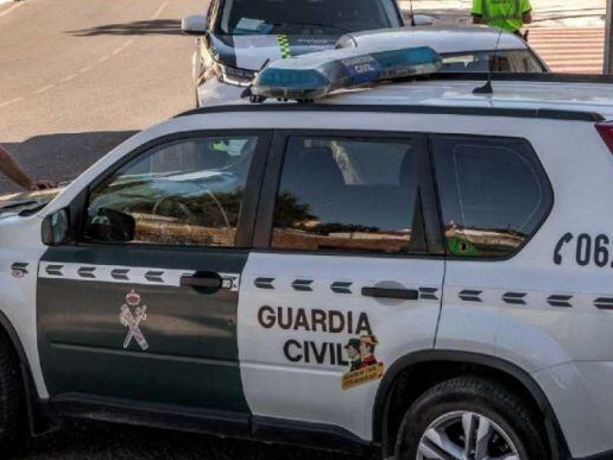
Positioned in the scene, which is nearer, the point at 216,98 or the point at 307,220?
the point at 307,220

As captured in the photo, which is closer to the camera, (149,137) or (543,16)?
(149,137)

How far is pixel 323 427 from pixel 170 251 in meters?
1.01

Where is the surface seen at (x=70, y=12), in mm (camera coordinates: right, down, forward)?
(-5298, -4888, 38683)

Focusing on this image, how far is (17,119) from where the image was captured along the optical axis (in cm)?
2119

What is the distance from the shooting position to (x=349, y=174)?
701 cm

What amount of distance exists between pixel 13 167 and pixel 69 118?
11739 mm

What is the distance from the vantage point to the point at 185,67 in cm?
2739

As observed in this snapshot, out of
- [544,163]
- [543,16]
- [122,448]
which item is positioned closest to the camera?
[544,163]

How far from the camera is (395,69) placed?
767 cm

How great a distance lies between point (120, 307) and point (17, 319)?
0.61 meters

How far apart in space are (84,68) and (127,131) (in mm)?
7612

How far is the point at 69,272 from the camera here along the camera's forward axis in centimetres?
759

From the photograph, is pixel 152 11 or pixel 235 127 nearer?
pixel 235 127

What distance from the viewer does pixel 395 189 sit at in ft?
22.5

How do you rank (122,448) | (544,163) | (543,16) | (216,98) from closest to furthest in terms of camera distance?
(544,163)
(122,448)
(216,98)
(543,16)

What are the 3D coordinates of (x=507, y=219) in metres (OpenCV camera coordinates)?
(0.76, -0.04, 6.56)

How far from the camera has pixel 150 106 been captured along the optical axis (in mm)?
22265

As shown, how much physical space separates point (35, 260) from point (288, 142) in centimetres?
136

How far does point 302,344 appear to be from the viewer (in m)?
7.00

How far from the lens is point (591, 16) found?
1357 inches

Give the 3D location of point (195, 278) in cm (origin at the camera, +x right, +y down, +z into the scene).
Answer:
(-46, 20, 720)

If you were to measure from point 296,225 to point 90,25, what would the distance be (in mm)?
28831
